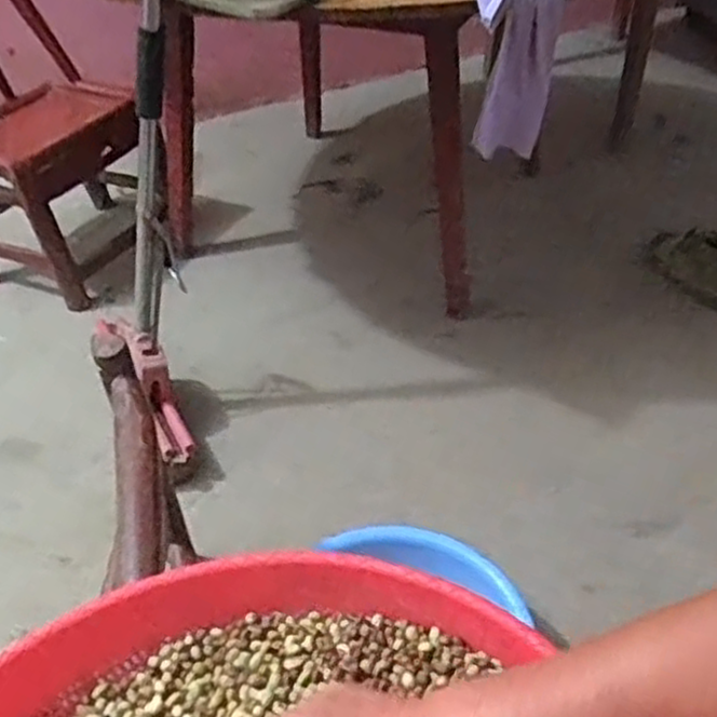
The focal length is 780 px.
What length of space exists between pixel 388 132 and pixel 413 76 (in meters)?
0.305

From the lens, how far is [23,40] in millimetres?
1839

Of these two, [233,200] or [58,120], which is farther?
[233,200]

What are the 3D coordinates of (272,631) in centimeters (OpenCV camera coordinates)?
(-5.9, 19.0, 54.9)

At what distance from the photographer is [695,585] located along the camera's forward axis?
1010 mm

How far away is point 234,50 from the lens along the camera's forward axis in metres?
1.995

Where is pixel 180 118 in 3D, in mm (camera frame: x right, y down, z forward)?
(-320, -438, 1459)

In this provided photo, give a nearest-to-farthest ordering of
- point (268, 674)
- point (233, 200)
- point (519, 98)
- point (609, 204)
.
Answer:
point (268, 674), point (519, 98), point (609, 204), point (233, 200)

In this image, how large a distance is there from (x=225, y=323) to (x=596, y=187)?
2.465 ft

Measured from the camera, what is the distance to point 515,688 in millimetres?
390

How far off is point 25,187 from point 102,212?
484 millimetres

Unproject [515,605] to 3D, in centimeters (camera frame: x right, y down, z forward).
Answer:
(19.4, 30.2, 94.6)

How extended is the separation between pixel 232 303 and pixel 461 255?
45.3 cm

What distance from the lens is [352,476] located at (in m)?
1.099

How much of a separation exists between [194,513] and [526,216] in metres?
0.852

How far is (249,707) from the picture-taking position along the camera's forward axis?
1.652 ft

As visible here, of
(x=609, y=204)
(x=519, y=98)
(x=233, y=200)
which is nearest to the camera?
(x=519, y=98)

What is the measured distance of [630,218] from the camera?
1.566 m

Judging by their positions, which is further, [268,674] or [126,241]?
[126,241]

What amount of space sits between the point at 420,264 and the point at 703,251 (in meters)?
0.546

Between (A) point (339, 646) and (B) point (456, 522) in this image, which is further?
(B) point (456, 522)

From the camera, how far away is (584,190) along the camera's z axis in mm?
1493

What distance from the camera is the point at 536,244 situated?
154.3 cm
